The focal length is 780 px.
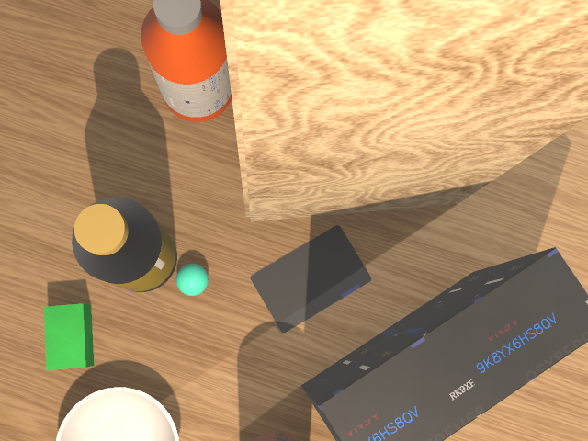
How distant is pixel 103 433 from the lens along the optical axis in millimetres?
613

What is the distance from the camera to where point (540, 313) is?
46.0 cm

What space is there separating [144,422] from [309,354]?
14.0cm

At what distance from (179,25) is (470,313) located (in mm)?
252

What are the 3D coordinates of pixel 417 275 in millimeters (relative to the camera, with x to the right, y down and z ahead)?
(102, 45, 646)

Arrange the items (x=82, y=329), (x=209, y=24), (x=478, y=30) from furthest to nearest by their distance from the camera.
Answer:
(x=82, y=329) > (x=209, y=24) > (x=478, y=30)

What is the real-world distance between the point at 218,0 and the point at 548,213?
1.095 feet

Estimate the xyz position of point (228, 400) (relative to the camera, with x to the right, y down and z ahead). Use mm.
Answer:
(-52, 143, 625)

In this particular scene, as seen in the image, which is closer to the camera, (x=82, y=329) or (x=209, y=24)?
(x=209, y=24)

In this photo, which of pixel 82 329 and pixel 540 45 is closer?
pixel 540 45

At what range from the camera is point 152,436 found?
0.61 m

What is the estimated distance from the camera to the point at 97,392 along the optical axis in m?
0.59

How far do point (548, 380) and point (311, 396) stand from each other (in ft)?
0.77

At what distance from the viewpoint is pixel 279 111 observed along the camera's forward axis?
33.5 centimetres

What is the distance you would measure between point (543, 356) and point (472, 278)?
142 millimetres

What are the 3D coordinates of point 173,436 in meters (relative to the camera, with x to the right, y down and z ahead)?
(-0.091, 0.164, 0.593)

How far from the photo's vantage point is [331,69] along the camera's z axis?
28.7 cm

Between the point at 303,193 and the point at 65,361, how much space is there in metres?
0.23

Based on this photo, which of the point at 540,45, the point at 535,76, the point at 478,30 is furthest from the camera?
the point at 535,76

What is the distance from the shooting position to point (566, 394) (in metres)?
0.64

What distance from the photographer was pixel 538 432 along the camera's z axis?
63.2 centimetres

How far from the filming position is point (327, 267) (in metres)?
0.64
